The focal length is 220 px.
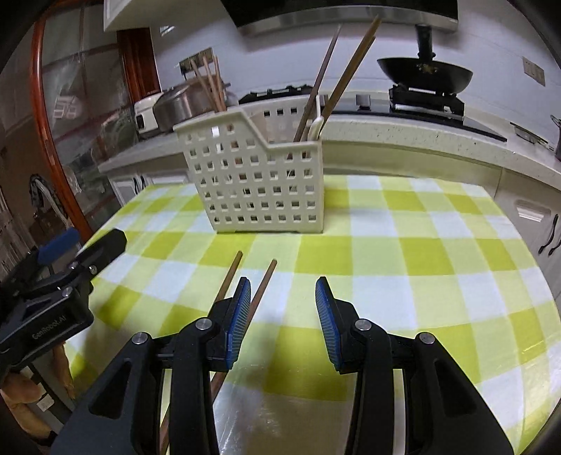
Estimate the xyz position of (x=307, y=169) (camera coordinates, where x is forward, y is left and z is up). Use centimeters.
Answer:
(20.2, -2.4, 5.9)

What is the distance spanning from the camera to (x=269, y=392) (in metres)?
0.12

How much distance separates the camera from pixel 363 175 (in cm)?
35.6

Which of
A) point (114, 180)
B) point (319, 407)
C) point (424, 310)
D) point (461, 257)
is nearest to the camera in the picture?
point (319, 407)

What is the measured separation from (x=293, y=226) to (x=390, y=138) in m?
0.24

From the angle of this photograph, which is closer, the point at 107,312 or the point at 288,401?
the point at 288,401

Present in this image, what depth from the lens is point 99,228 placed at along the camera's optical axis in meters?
0.98

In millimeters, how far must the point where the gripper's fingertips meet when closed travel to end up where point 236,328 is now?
52

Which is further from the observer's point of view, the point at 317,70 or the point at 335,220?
the point at 317,70

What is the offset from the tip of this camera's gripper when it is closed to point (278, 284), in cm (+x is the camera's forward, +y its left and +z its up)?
(7.1, 0.4, -1.4)

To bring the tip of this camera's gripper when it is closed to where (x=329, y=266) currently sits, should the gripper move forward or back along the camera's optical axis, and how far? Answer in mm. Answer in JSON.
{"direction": "forward", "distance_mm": 79}

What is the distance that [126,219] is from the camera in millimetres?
380

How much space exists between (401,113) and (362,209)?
28.9 centimetres

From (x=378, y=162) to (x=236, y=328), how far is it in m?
0.38

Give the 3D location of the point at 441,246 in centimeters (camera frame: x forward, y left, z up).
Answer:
(19.9, -18.2, -1.7)

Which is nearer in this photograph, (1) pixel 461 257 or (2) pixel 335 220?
(1) pixel 461 257

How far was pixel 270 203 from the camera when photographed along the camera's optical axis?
0.762 feet

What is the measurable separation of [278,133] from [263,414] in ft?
0.94

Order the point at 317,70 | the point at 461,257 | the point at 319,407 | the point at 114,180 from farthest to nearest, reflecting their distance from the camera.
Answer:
1. the point at 114,180
2. the point at 317,70
3. the point at 461,257
4. the point at 319,407

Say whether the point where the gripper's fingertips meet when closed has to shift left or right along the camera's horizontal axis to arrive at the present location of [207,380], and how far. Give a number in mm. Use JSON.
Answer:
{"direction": "left", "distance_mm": 25}

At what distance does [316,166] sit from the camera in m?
0.20

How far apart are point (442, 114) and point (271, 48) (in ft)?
2.56

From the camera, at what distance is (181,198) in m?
0.40

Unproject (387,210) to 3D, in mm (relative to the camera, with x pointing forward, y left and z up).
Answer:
(266, -143, 28)

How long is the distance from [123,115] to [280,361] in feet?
5.33

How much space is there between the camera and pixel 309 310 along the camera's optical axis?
0.566 feet

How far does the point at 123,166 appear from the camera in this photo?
717mm
